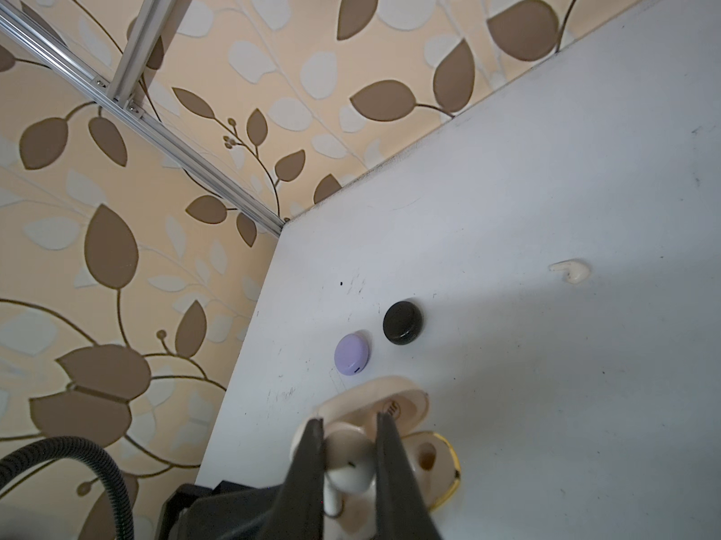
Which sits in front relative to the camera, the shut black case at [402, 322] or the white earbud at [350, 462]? the white earbud
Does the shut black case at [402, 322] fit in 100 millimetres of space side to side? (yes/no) yes
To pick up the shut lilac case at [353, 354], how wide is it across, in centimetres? approximately 5.0 centimetres
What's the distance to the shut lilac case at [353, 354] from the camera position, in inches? approximately 14.8 inches
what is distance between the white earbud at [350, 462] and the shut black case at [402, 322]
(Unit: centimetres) approximately 26.5 centimetres
